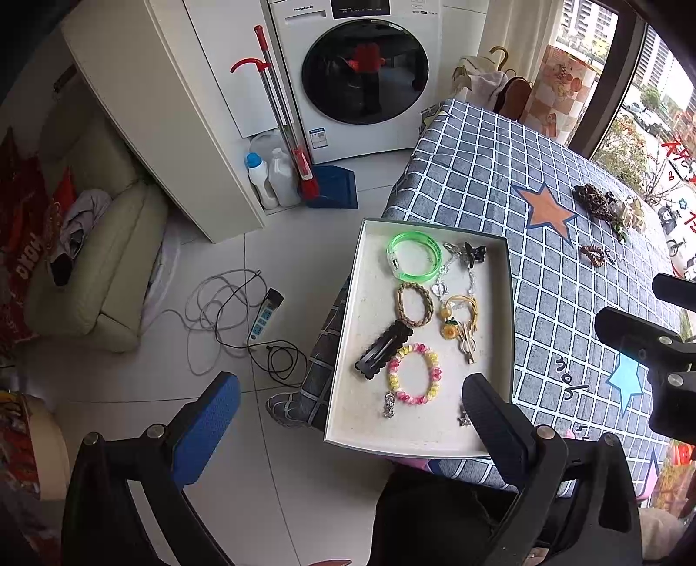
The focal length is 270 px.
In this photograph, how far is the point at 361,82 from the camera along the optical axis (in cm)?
79.1

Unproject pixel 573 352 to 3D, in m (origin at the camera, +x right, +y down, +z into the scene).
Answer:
(0.333, 0.082, 0.294)

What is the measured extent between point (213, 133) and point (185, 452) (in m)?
0.886

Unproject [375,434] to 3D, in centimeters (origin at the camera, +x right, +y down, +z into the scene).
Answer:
(2.9, 16.3, 28.9)

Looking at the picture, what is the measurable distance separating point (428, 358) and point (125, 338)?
3.379 ft

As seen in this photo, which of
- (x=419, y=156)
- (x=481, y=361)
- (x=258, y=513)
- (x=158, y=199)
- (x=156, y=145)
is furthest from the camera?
(x=158, y=199)

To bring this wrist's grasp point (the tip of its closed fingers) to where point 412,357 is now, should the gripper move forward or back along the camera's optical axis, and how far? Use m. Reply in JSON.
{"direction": "forward", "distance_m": 0.186}

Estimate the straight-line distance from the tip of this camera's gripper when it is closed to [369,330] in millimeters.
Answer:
208

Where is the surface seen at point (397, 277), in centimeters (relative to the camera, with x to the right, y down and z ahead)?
(6.3, -2.7, 35.5)

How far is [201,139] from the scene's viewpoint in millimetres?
633

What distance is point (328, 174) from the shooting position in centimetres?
110.8

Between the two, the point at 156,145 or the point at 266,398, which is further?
the point at 266,398

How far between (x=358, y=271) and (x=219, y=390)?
28.7 cm

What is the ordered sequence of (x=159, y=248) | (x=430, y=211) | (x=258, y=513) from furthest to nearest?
(x=159, y=248) → (x=258, y=513) → (x=430, y=211)

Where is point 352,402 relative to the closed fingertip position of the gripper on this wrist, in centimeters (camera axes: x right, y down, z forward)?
(0.2, 9.1, 17.6)

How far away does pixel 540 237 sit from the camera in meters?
0.366

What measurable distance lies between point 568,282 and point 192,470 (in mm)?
495

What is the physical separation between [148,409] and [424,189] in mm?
1295

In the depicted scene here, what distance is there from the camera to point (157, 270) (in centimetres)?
106.2

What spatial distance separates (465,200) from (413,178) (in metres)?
0.096

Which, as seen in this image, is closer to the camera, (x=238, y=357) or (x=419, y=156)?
(x=419, y=156)

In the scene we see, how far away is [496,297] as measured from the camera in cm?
33.4

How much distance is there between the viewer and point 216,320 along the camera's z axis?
3.209 ft

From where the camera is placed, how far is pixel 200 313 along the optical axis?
0.997 metres

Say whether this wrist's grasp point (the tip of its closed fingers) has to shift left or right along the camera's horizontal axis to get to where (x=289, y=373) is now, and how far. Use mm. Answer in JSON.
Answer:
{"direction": "left", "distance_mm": 209}

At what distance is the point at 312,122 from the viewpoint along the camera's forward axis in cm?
95.3
